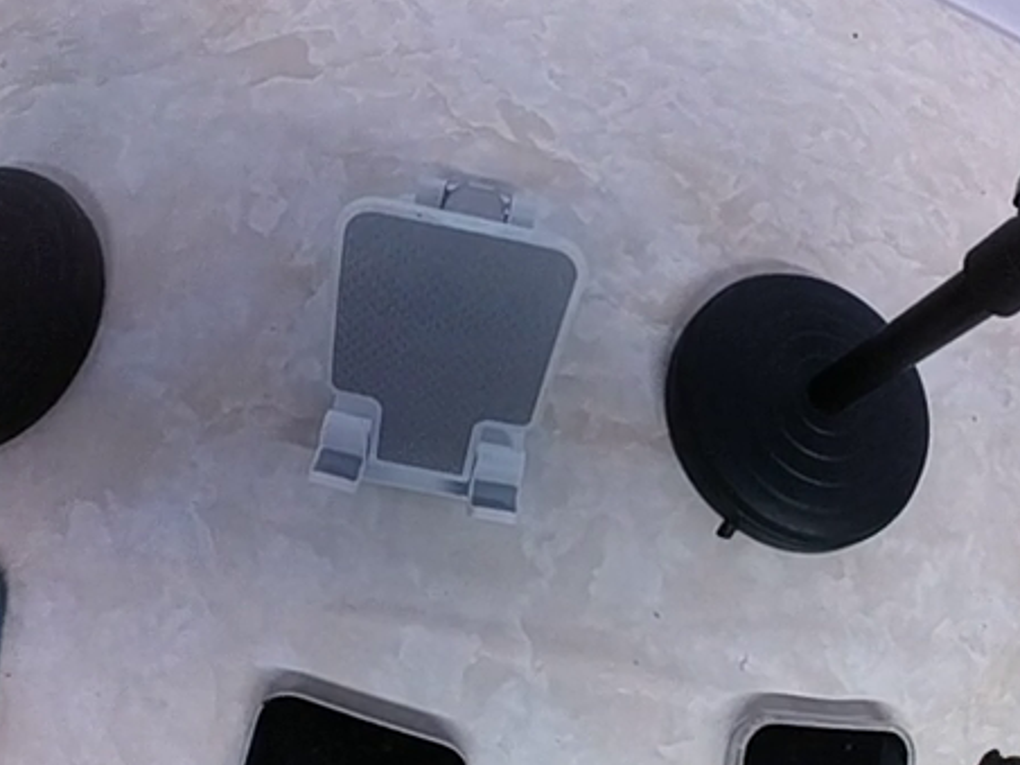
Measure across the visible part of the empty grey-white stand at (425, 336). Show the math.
True size ≈ 6.1 cm
Endpoints: (334, 317), (550, 364)
Size in pixels = sqrt((550 - 334)^2 + (364 - 317)^2) = 221 px
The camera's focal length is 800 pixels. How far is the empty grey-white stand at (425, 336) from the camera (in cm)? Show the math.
Depth = focal length * true size / size in pixels = 800 * 6.1 / 221 = 22.1 cm
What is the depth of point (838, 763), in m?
0.266
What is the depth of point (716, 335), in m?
0.299
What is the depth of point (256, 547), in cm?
24.2
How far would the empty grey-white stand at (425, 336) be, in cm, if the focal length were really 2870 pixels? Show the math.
Depth = focal length * true size / size in pixels = 2870 * 6.1 / 221 = 79.2 cm
